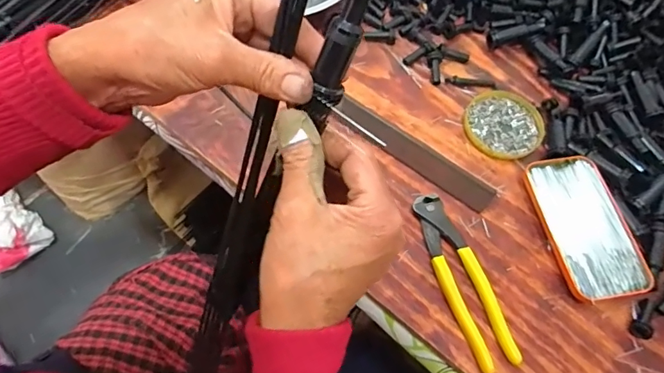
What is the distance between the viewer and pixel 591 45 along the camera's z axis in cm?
56.5

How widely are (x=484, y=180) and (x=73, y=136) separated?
0.386m

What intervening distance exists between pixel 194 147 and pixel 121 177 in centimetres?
78.5

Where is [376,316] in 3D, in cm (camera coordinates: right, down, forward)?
(4.2, 12.3, 44.7)

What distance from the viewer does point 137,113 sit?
537 millimetres

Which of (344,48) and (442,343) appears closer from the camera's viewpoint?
(344,48)

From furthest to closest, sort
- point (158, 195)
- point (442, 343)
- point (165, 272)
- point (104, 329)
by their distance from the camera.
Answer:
point (158, 195) → point (165, 272) → point (104, 329) → point (442, 343)

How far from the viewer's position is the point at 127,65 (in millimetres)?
242

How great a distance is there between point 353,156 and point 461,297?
0.764ft

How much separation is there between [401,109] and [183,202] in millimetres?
861

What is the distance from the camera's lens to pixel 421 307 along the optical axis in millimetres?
428

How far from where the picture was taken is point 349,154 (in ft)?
0.879

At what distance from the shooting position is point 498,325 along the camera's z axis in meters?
0.425

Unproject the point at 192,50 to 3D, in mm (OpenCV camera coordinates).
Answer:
(-73, -71, 243)

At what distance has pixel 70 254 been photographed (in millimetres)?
1201

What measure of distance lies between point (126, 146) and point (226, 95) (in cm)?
64.9

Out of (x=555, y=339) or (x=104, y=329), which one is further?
(x=104, y=329)

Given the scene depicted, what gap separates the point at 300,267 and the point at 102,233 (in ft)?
3.763

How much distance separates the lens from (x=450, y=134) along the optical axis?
0.522 m

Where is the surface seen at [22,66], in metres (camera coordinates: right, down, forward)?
(-0.164, -0.063, 0.244)

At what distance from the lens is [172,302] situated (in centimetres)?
58.0

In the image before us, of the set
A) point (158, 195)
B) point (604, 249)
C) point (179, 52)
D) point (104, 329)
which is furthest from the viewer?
point (158, 195)

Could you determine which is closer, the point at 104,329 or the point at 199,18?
the point at 199,18
